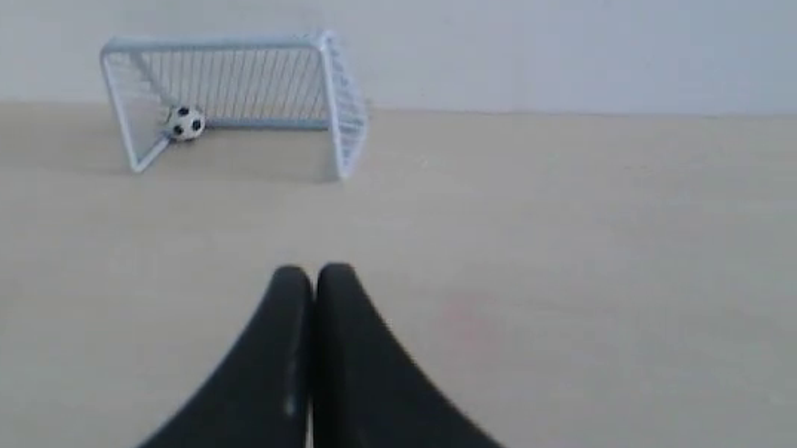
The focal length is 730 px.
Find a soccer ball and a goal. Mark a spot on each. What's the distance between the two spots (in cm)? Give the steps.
Soccer ball: pixel (184, 123), depth ≈ 70.4 cm
Goal: pixel (254, 82), depth ≈ 70.0 cm
Offset across the image ≈ 7.8 cm
Depth offset = 70.4 − 70.0 = 0.4 cm
Straight-line distance = √(offset across the image² + depth offset²) = √(7.8² + 0.4²) = 7.8 cm
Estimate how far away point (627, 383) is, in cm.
39.4
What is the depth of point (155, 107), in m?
0.71
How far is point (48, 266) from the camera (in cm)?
56.3
